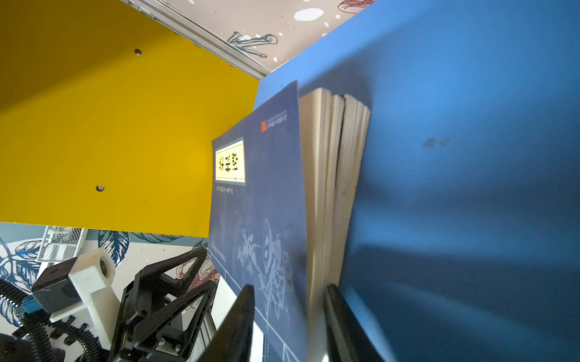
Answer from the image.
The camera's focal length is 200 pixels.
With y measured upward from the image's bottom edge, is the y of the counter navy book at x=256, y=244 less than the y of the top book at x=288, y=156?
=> Yes.
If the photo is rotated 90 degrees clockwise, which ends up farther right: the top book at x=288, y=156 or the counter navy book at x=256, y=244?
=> The top book.
